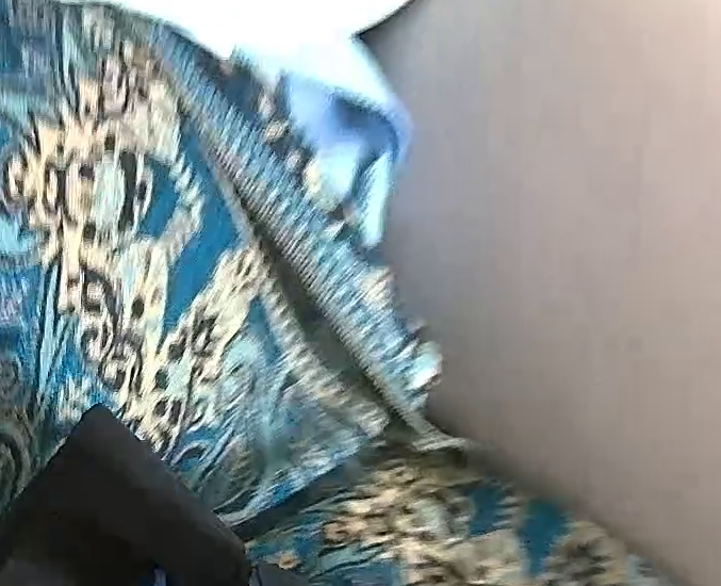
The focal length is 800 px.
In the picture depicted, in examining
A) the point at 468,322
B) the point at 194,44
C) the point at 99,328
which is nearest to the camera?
the point at 99,328

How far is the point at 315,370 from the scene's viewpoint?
276 mm

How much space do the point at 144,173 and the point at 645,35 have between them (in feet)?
0.634

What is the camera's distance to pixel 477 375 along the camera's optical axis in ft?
1.026

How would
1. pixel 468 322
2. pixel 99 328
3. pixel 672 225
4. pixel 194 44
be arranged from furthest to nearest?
pixel 468 322 > pixel 672 225 > pixel 194 44 > pixel 99 328

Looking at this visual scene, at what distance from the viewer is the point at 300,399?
26.9cm

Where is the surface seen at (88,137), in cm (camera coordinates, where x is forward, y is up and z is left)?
(20.6, 4.4, 7.3)

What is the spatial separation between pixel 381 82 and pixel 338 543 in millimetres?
168

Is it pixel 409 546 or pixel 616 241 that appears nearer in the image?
pixel 409 546

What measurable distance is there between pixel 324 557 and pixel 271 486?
0.030 m

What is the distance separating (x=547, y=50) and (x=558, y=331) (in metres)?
0.108

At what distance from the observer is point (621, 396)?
0.290 meters

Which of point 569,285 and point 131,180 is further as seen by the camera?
point 569,285

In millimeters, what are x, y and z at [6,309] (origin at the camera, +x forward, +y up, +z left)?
(177, -3, 84)

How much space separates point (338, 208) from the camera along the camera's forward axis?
0.873 ft

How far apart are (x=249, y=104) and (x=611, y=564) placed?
20.8 cm

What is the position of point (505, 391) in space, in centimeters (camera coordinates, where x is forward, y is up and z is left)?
(31.0, -3.8, -5.8)

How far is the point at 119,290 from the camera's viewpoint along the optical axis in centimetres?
20.7

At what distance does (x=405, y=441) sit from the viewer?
294 mm

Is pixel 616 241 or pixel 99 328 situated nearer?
pixel 99 328

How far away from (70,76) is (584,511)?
23.9 cm

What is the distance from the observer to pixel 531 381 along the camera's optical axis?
0.999 ft

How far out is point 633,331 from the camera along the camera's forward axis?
0.935 ft
